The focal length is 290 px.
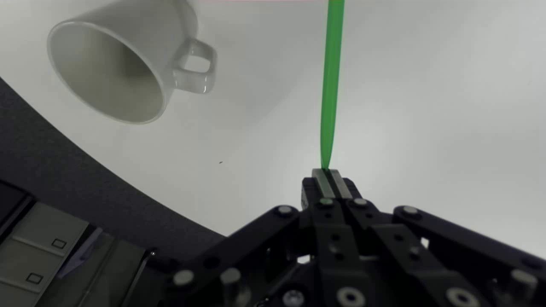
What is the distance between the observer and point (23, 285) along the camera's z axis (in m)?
2.312

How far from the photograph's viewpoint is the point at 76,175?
2.211 meters

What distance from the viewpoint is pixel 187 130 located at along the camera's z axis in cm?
40.5

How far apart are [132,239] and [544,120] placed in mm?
3271

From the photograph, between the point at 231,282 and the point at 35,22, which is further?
the point at 35,22

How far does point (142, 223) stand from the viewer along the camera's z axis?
2.604 meters

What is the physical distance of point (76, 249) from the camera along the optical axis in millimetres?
2629

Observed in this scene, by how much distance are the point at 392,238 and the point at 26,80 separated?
1.622 feet

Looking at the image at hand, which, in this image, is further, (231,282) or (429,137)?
(429,137)

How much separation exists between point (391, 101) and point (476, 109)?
81 millimetres

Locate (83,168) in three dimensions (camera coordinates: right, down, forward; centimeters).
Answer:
(-133.9, 11.2, 211.4)

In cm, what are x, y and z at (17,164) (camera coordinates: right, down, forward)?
(-190.0, 8.5, 221.4)

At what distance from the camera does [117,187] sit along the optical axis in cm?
221.4

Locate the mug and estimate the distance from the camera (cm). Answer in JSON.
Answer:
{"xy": [147, 36], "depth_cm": 20.9}

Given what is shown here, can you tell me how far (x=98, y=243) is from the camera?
2830 millimetres

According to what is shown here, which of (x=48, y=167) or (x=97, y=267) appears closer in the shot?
(x=48, y=167)

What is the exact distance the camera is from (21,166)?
87.66 inches

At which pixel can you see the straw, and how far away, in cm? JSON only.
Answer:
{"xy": [332, 80], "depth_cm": 16.0}

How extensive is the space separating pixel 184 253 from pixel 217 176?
282.0 cm
